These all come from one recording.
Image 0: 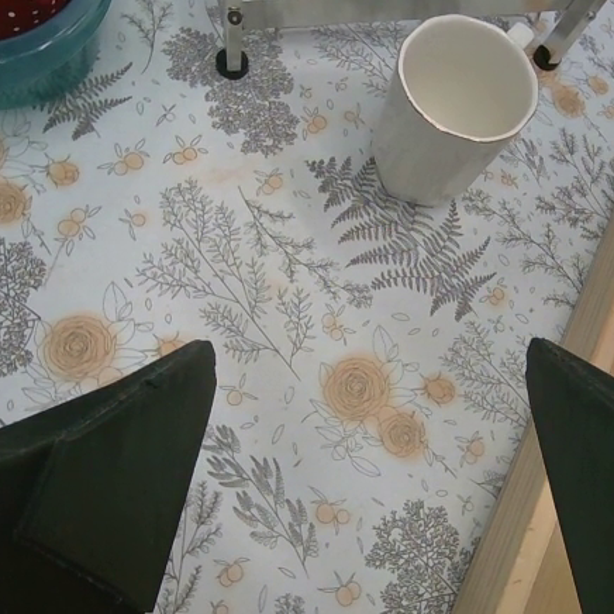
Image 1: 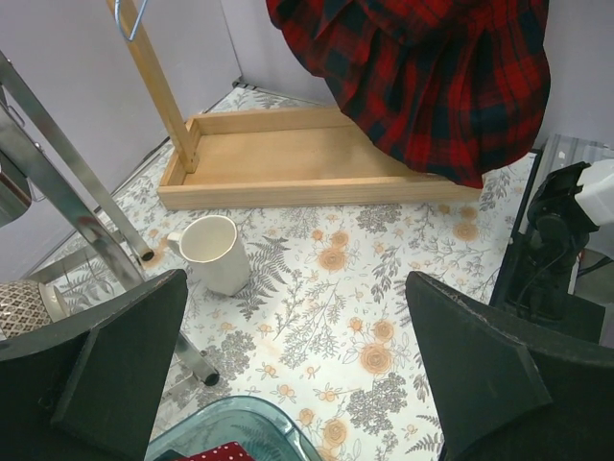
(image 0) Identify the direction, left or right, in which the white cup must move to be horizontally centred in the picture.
Left

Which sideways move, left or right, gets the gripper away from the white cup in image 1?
Right

